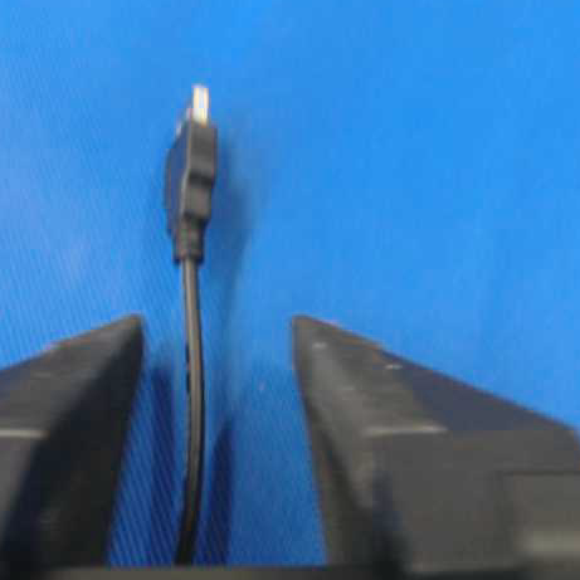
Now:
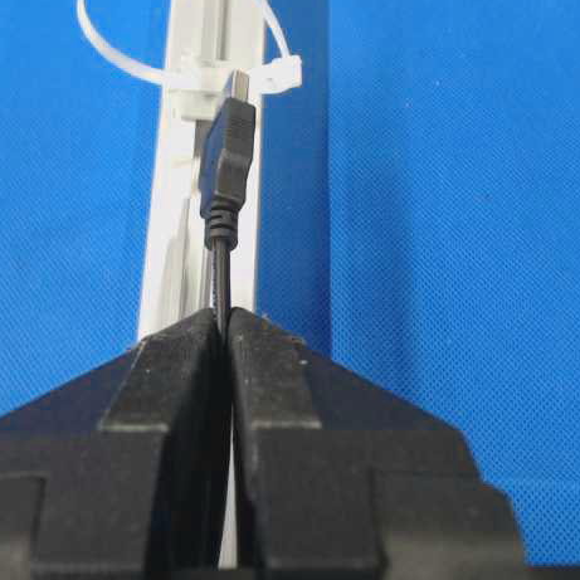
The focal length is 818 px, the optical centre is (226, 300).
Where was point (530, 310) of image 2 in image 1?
out of view
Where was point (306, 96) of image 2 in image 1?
out of view
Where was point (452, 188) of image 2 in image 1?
out of view
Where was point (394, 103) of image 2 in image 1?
out of view
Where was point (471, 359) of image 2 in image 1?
out of view
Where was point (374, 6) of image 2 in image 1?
out of view
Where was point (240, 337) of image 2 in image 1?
on the gripper
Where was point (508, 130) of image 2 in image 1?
out of view
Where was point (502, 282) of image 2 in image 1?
out of view
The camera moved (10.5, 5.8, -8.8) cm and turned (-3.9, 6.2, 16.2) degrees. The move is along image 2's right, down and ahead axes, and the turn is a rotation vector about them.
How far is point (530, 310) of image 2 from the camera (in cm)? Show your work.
In image 1: out of view, so can't triangulate
Depth by eye ~ 23.5 cm
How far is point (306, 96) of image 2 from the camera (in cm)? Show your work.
In image 1: out of view, so can't triangulate
Depth by eye ~ 26.6 cm
